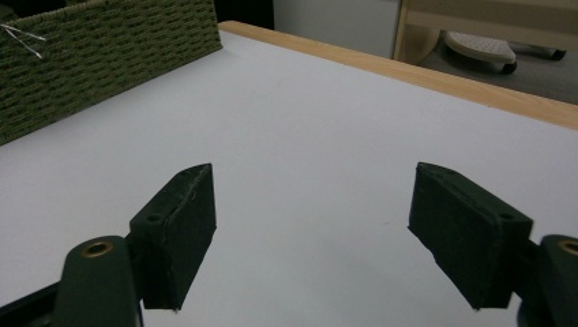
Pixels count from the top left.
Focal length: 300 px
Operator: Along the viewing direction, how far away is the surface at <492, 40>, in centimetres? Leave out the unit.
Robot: 159.3
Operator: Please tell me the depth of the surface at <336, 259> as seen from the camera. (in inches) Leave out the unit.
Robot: 8.6
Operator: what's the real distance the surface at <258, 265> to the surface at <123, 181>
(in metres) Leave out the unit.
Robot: 0.172
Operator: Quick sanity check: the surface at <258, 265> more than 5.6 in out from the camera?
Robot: yes
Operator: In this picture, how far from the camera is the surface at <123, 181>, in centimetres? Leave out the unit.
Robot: 29.6
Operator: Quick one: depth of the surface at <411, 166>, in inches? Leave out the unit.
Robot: 11.1
